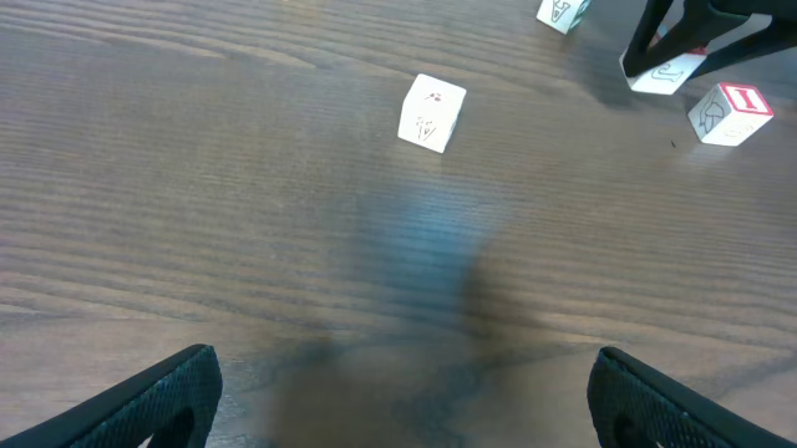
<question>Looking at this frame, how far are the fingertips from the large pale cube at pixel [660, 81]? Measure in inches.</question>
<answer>9.9 inches from the fingertips.</answer>
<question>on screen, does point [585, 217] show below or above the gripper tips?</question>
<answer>Point [585, 217] appears above the gripper tips in the image.</answer>
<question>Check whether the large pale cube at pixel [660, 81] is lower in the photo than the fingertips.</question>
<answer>No.</answer>
